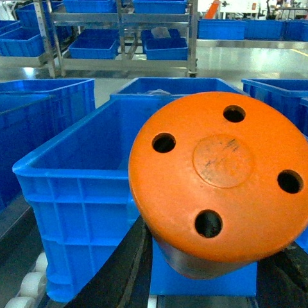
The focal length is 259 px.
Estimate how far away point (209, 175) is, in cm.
6.2
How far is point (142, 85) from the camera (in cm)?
100.5
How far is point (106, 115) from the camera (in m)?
0.519
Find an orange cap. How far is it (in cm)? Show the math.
Pixel: (225, 177)
Edges: (184, 97), (264, 258)
Span in the image = √((264 − 184)² + (258 − 97)²) = 180 px
True span ≈ 4.5 cm
Distance from the camera = focal length × true span ÷ span in the image = 259 × 4.5 ÷ 180 = 6.5 cm
